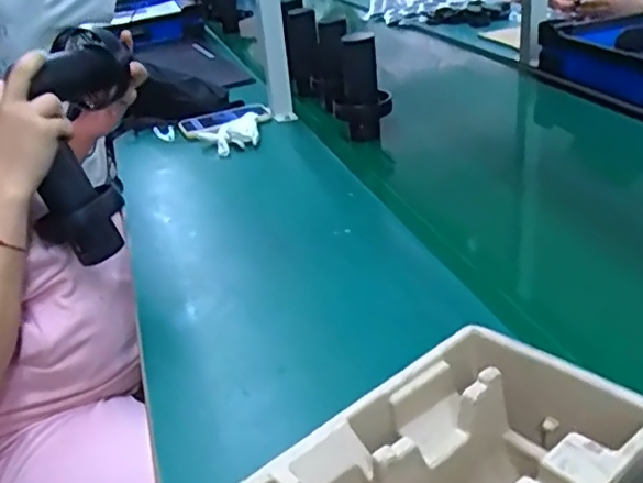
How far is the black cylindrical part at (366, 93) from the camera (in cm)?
113.5
